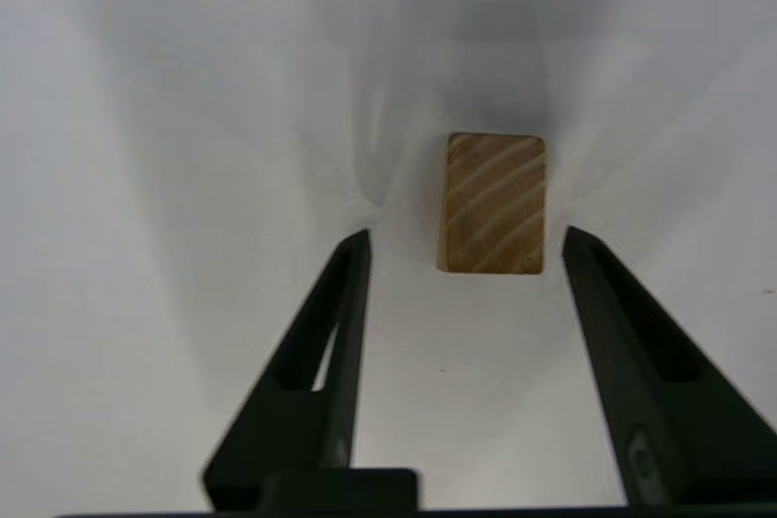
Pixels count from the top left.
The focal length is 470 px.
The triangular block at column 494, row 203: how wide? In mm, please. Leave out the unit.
25
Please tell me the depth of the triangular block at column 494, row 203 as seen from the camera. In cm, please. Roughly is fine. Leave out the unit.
11
